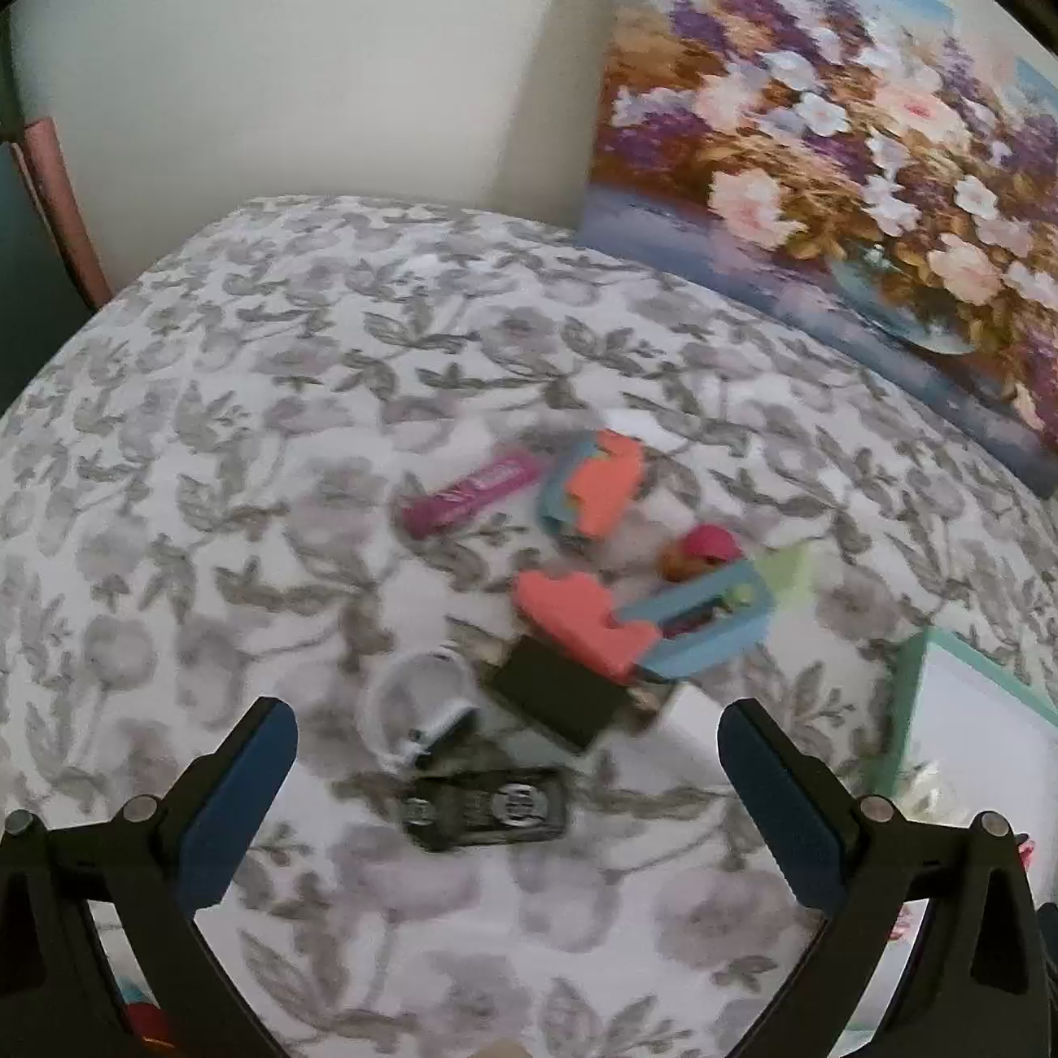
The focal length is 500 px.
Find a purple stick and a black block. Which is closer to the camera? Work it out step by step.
Purple stick: at (470, 494), depth ≈ 26.9 cm
Black block: at (559, 692), depth ≈ 19.2 cm
Compare the depths: 19.2 < 26.9
Closer: black block
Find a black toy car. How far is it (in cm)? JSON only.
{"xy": [486, 808], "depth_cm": 18.2}
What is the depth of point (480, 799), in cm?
18.4
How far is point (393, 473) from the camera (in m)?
0.28
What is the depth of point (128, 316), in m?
0.39
